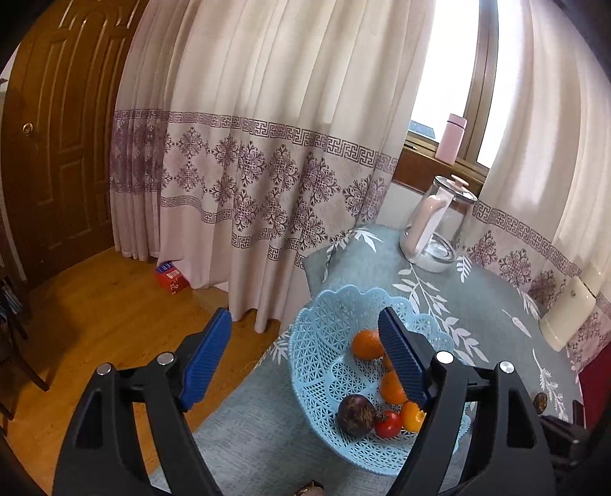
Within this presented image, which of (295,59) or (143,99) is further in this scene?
(143,99)

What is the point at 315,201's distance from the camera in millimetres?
712

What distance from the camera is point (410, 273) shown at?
427 millimetres

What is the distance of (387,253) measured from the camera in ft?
1.51

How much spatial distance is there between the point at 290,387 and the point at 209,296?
1.02m

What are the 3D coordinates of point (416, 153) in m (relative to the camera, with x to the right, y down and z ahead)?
(0.330, -0.281, 0.587)

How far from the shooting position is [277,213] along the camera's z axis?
29.78 inches

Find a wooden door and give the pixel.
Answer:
(57, 134)

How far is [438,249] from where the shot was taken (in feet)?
1.57

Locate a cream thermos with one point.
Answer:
[569, 321]

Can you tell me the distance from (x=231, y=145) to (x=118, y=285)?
1019 millimetres

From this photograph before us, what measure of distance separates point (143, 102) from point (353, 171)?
1.06m

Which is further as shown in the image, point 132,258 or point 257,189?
point 132,258

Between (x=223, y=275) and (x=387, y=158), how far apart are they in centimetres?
89.1

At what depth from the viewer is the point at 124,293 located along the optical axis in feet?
3.31

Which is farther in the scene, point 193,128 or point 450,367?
point 193,128

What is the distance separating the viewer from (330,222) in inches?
27.96

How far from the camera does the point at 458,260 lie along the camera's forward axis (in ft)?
1.74

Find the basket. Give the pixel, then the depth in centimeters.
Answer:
(325,343), 23.6 centimeters

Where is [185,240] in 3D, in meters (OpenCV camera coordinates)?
(-0.594, -0.045, 1.078)
